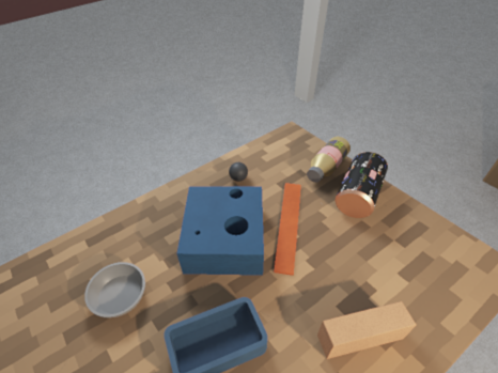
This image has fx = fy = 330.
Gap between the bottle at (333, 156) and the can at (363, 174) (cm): 2 cm
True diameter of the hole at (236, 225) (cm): 4 cm
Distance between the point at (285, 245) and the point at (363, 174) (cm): 19 cm
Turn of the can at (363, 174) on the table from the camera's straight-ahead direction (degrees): 27°
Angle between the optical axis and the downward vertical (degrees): 45°
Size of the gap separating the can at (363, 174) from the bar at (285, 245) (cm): 7 cm
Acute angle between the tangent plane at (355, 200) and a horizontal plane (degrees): 89°
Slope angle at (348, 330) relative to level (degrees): 0°
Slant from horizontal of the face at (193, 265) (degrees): 90°
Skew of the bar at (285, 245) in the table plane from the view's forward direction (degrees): 10°
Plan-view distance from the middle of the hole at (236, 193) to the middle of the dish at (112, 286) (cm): 24 cm
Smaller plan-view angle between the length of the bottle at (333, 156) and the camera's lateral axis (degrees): 54°
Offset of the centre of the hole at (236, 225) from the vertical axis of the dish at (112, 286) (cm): 21 cm
